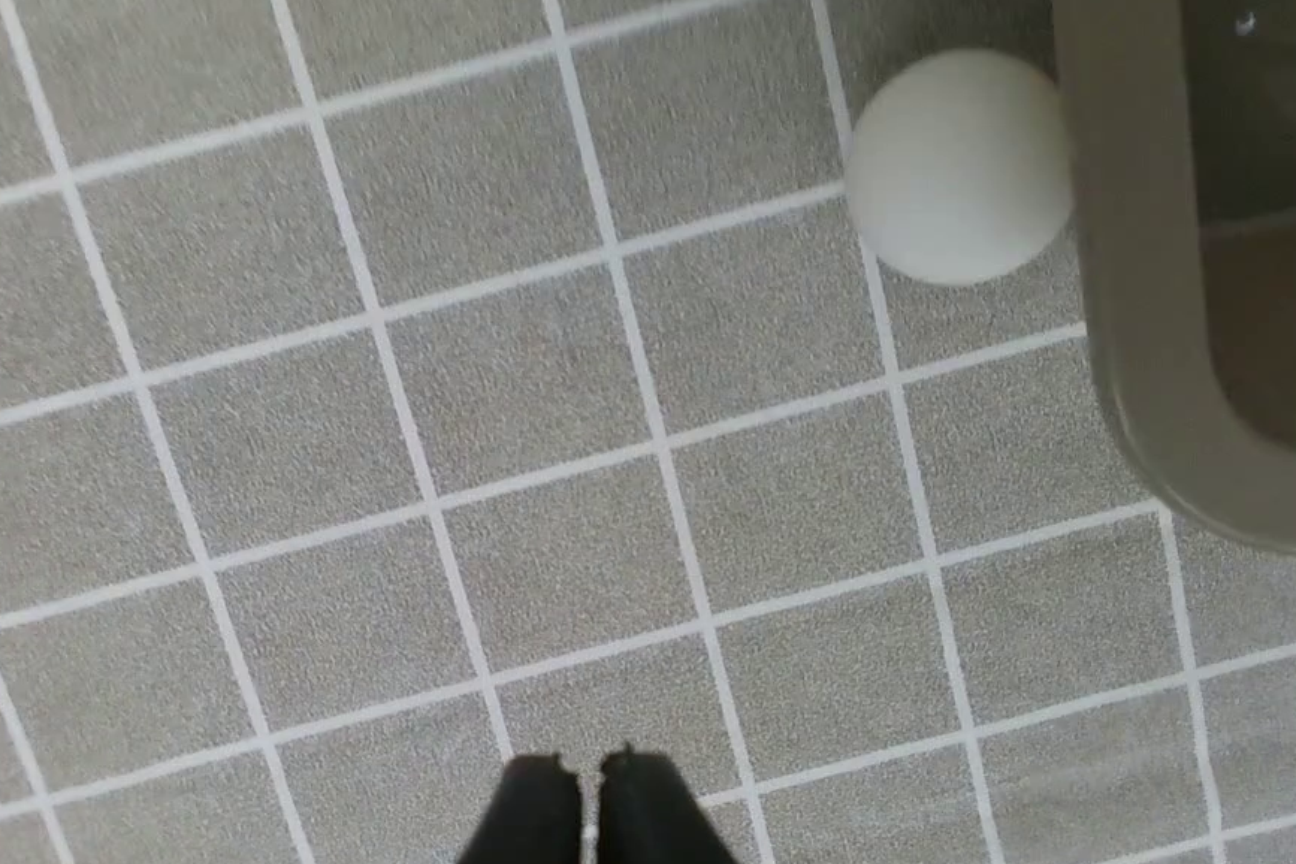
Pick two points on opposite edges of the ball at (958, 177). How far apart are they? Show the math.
Actual span ≈ 4.0 cm
Edges: (943, 53), (971, 283)
Span in the image = sqrt((971 - 943)^2 + (283 - 53)^2) = 232 px
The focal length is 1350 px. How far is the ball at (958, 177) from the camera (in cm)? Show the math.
Distance = focal length * actual span / span in the image = 1350 * 4.0 / 232 = 23.3 cm
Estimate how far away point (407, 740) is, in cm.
28.1
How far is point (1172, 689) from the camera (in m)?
0.285
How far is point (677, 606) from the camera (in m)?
0.276
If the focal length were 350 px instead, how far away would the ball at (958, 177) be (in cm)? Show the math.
Distance = focal length * actual span / span in the image = 350 * 4.0 / 232 = 6.0 cm
